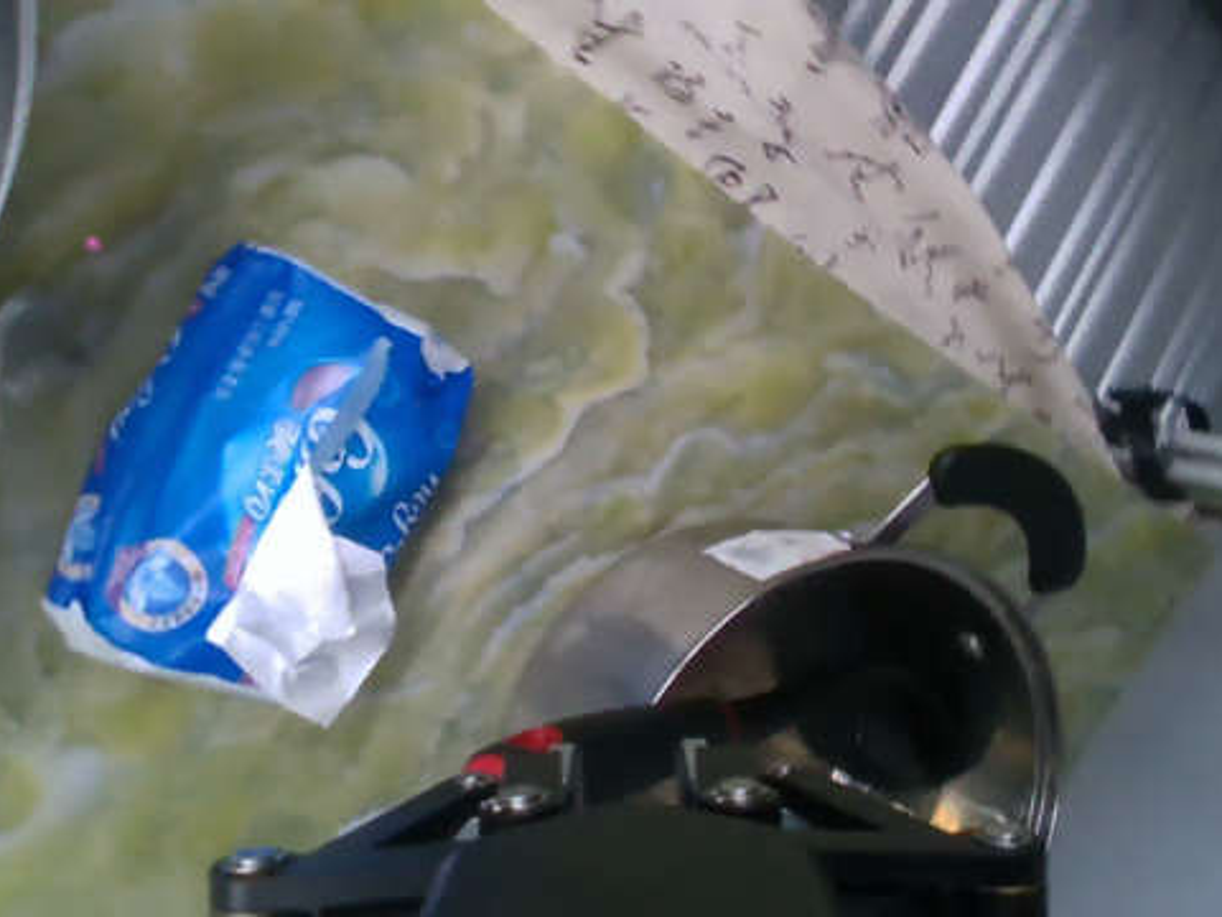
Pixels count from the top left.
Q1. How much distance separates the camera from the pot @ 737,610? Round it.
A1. 16 in

